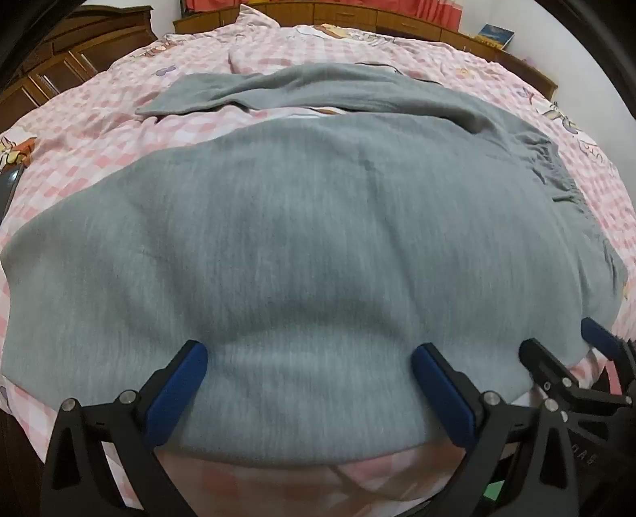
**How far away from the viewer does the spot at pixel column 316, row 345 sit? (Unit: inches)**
Roughly 3 inches.

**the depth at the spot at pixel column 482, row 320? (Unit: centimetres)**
That's 9 centimetres.

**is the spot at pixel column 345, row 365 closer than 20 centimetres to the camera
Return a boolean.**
True

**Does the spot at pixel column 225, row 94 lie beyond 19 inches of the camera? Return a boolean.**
False

